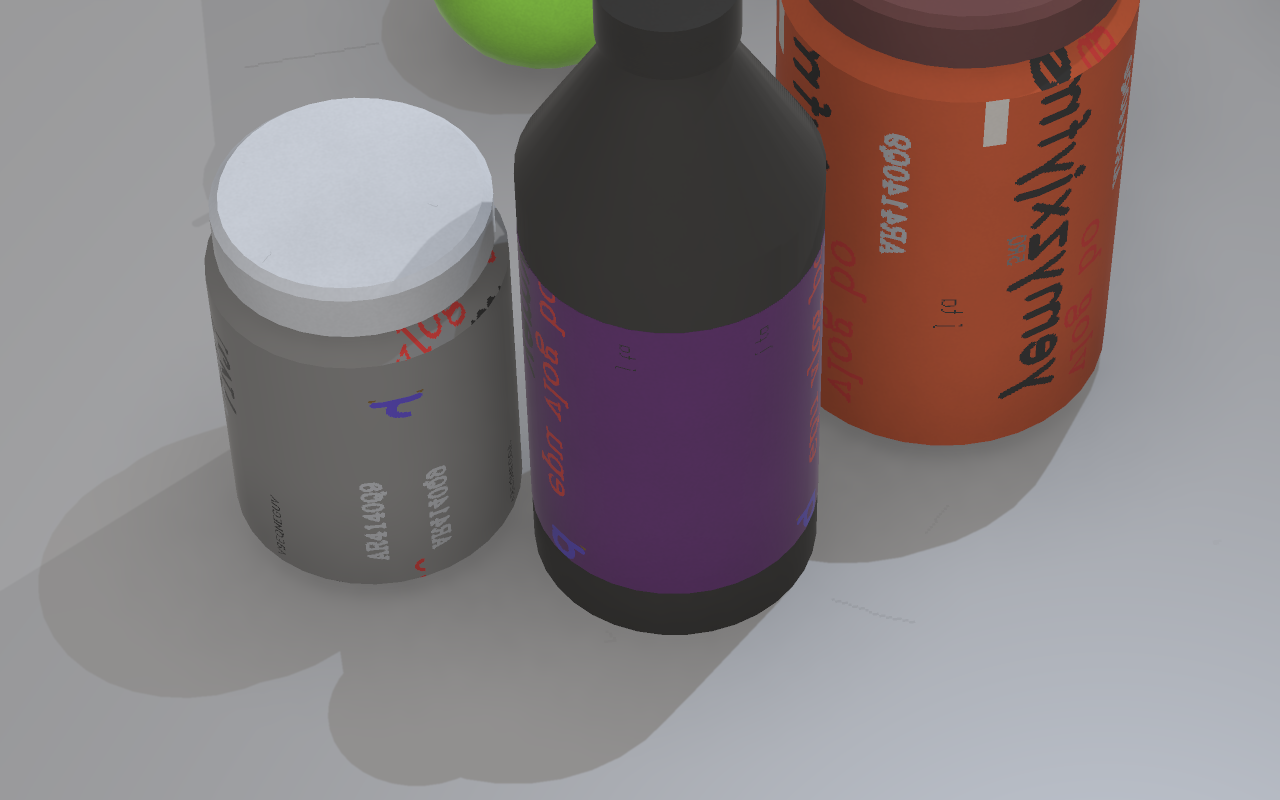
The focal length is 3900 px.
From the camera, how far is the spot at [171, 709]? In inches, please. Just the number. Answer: 34.2
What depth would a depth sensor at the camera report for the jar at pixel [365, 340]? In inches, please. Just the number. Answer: 32.6
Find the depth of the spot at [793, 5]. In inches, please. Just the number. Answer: 33.2
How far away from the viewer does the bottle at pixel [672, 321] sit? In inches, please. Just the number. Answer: 31.6
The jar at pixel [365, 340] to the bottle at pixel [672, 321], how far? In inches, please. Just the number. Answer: 2.8
